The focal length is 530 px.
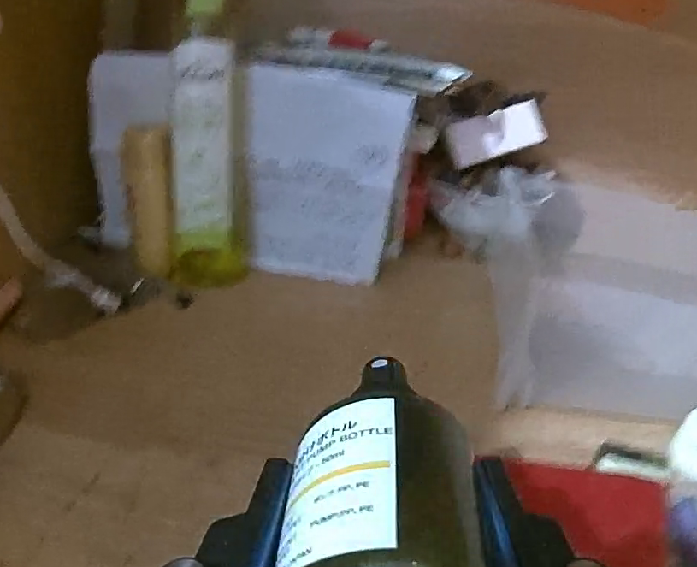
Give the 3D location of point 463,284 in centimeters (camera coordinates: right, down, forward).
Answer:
(8.1, 0.0, 36.5)

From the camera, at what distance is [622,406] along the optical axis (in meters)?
0.247

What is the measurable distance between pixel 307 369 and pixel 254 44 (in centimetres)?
30.4

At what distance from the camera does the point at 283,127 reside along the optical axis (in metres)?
0.316

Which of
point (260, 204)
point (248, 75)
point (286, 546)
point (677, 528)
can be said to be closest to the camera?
point (286, 546)

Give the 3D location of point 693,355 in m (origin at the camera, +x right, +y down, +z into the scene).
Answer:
(0.171, 0.032, 0.220)

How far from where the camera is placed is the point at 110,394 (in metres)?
0.248

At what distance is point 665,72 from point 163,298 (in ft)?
1.498

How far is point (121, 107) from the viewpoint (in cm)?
31.3

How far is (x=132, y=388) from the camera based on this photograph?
0.833 ft

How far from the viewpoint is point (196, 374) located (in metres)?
0.267

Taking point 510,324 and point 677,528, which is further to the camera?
point 510,324

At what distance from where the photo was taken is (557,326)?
224 mm

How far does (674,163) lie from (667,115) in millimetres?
49

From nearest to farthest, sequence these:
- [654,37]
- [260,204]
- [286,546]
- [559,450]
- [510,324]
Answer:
[286,546] → [559,450] → [510,324] → [260,204] → [654,37]

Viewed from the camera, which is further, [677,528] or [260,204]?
[260,204]

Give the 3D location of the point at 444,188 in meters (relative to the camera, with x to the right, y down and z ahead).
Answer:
(0.070, -0.071, 0.383)

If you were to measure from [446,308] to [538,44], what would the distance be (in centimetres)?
25.4

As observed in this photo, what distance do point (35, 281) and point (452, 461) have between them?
339mm

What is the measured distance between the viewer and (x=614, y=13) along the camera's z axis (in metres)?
0.374

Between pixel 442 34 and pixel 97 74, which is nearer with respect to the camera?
pixel 97 74

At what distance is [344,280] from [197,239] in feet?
0.335

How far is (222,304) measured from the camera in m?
0.324
